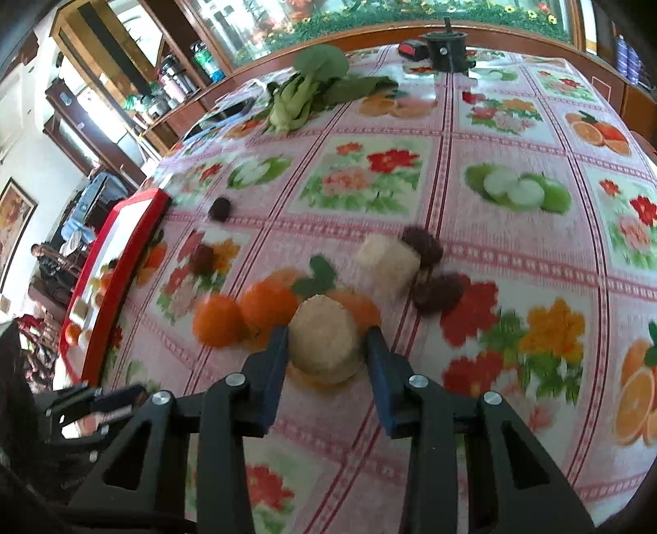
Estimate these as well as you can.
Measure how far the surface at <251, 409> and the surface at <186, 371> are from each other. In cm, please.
Taking depth into account, the surface at <251, 409> and the surface at <186, 371> are 12.4 centimeters apart.
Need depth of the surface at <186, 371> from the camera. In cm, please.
The z-distance from the camera to the surface at <186, 371> is 15.7 centimeters.
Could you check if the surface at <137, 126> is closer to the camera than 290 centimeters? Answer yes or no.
yes
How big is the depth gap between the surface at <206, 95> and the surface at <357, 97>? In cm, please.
With the surface at <357, 97> set to zero depth, the surface at <206, 95> sits at 82.9 centimeters.
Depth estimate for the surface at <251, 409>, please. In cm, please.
The z-distance from the camera to the surface at <251, 409> is 6.8 centimeters.
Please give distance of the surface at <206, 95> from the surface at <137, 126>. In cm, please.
The surface at <137, 126> lies at a distance from the surface at <206, 95> of about 89.8 centimeters.
